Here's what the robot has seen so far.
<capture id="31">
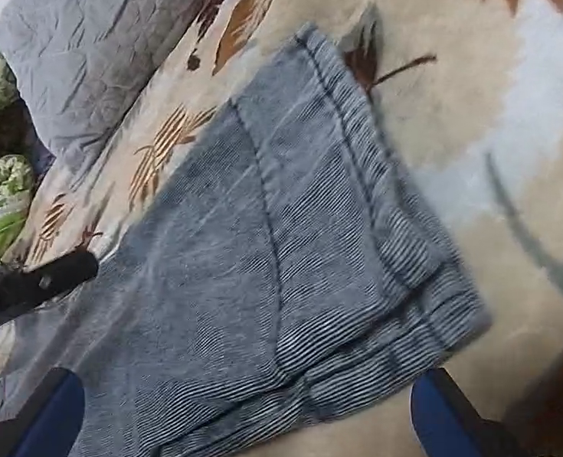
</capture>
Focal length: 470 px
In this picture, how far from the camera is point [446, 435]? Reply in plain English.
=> I'd estimate 0.090 meters.
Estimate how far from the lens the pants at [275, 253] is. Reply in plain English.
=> Somewhere near 0.189 meters.
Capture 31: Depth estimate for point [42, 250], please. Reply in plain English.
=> The depth is 0.680 meters.
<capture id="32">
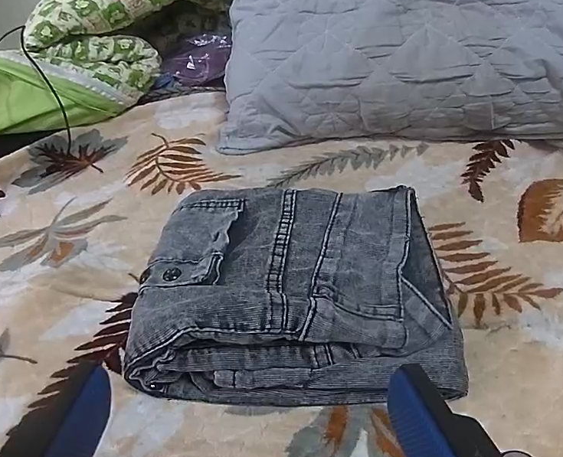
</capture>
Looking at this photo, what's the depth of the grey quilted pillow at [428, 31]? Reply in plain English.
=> 0.553 meters or so.
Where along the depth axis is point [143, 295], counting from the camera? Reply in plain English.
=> Approximately 0.336 meters.
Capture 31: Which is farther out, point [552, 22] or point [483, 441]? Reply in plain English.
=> That's point [552, 22].
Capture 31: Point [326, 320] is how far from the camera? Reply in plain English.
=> I'd say 0.151 meters.
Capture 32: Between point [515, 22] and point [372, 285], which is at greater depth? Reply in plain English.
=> Point [515, 22], by depth.
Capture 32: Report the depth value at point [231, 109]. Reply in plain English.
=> That's 0.632 meters.
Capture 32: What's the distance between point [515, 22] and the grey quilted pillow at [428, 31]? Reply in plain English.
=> Approximately 0.124 meters.
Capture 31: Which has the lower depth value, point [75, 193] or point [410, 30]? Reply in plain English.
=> Pretty sure it's point [410, 30].
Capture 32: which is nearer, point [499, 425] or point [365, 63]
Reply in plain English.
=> Going with point [499, 425].
